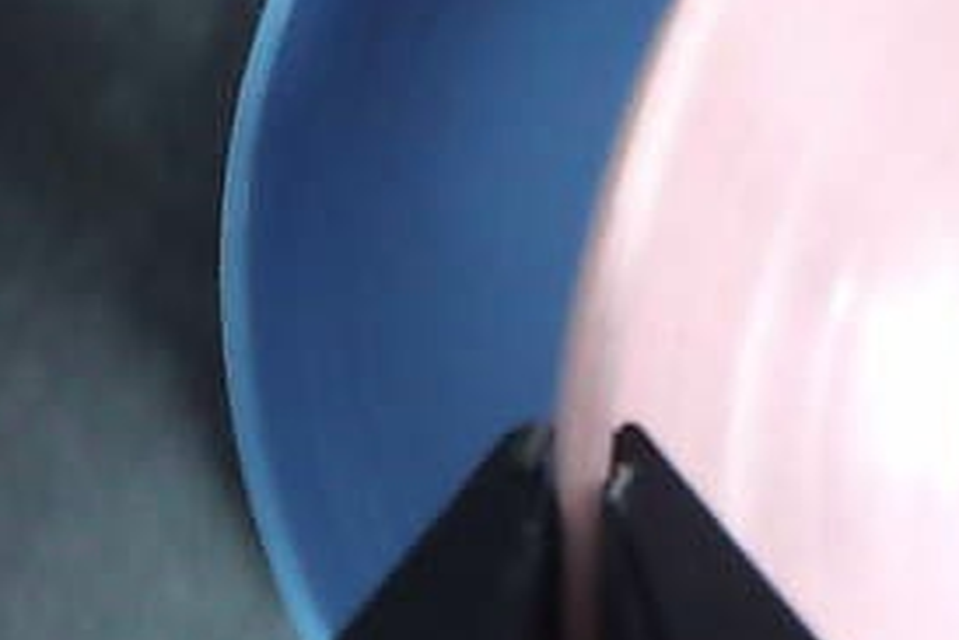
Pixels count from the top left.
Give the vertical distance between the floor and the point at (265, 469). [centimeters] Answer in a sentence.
It's 2.8cm up.
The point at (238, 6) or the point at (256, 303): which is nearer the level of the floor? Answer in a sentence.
It's the point at (238, 6).
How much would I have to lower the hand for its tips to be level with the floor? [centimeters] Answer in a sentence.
I'd estimate 10.2cm.
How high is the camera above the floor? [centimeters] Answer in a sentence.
It's 22.4cm up.
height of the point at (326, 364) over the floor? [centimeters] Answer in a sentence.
It's 1.5cm up.
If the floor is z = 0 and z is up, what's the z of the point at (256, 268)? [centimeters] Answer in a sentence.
It's 2.5cm up.
